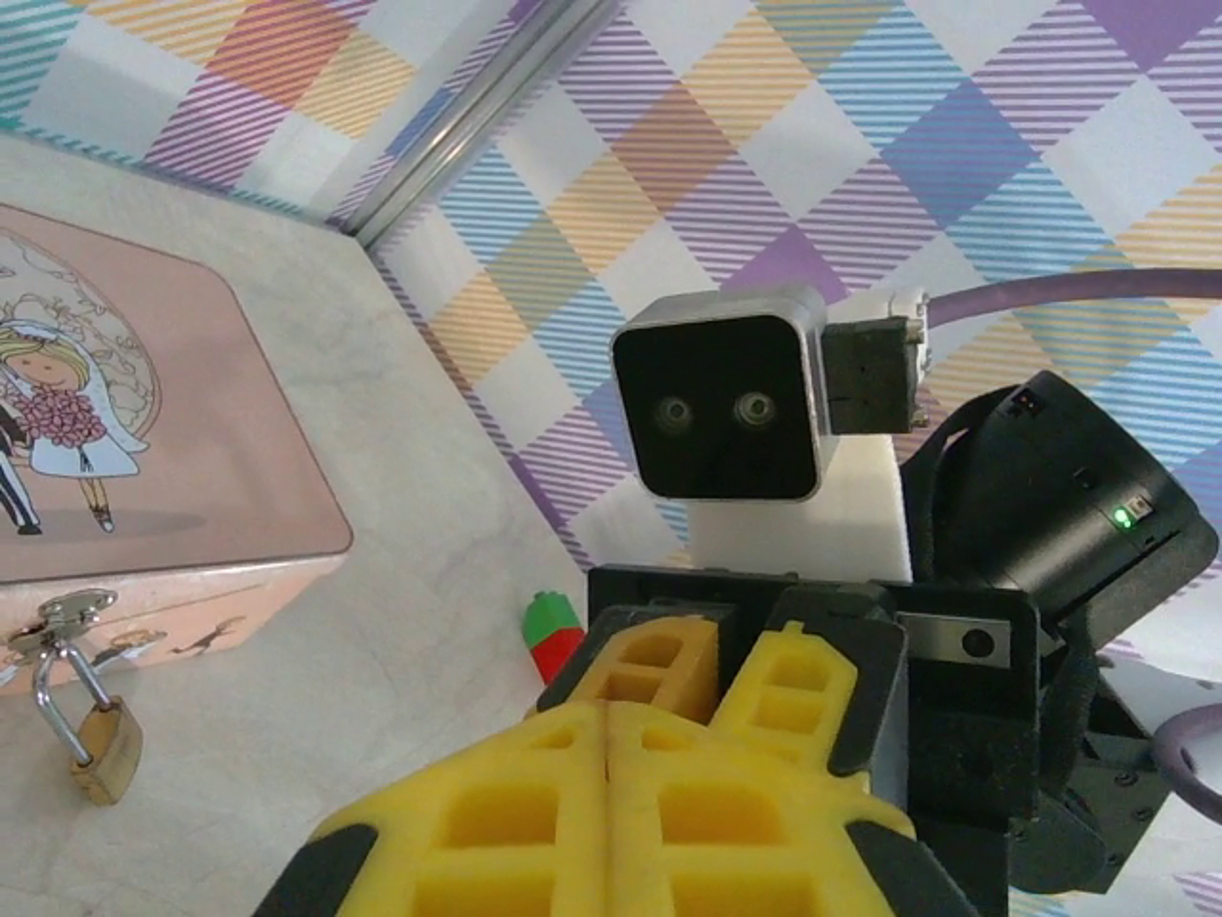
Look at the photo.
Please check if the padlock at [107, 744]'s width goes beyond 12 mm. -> Yes.
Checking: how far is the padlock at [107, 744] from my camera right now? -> 265 mm.
